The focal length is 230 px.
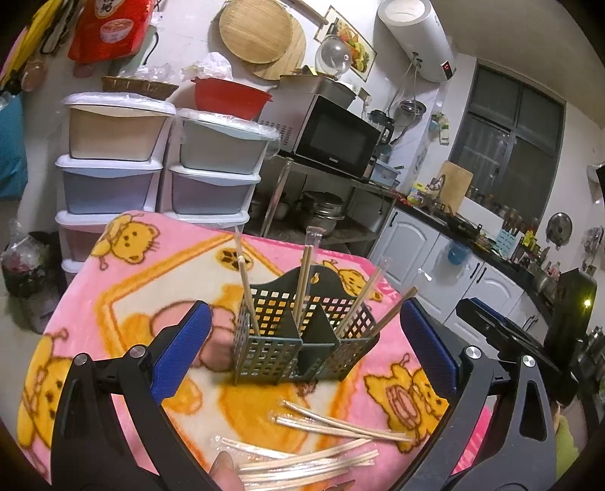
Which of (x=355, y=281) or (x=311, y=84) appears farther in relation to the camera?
(x=311, y=84)

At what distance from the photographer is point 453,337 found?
7.5 centimetres

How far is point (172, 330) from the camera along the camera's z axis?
0.264 ft

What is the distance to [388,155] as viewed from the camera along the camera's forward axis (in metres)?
1.578

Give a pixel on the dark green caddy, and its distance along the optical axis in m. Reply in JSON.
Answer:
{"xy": [298, 340], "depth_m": 0.240}

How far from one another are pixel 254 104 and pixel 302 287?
658mm

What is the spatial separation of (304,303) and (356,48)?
5.274 feet

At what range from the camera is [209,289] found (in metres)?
0.402

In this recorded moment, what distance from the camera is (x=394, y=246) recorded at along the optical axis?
1.726 m

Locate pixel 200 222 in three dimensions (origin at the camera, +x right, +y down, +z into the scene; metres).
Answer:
(-0.334, -0.060, 0.719)

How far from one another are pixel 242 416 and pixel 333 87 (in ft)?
3.330

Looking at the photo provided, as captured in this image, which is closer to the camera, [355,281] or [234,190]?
[355,281]

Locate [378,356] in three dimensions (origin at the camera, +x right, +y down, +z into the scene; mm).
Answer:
(146, 221, 387)

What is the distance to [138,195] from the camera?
0.568 m

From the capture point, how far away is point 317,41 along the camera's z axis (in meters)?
0.933

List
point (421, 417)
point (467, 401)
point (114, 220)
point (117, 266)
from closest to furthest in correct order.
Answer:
point (467, 401), point (421, 417), point (117, 266), point (114, 220)

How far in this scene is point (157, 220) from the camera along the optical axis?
521mm

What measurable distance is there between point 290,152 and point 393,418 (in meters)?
0.869
